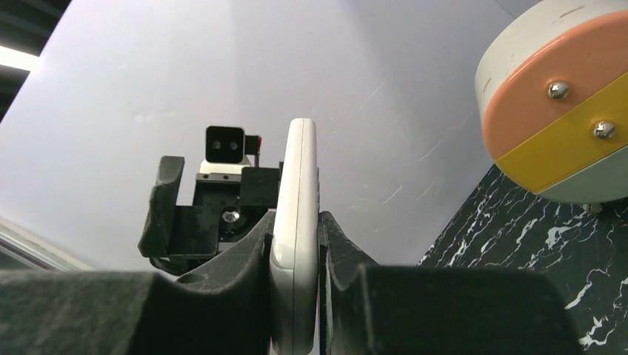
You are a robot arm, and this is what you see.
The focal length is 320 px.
Of the surface at (x=130, y=108) and the surface at (x=297, y=203), the one with the larger depth is the surface at (x=130, y=108).
Measured in 3D, the distance from the remote @ (x=295, y=222) to the surface at (x=130, y=108) is 28 in.
The remote @ (x=295, y=222) has a depth from the camera of 5 in.
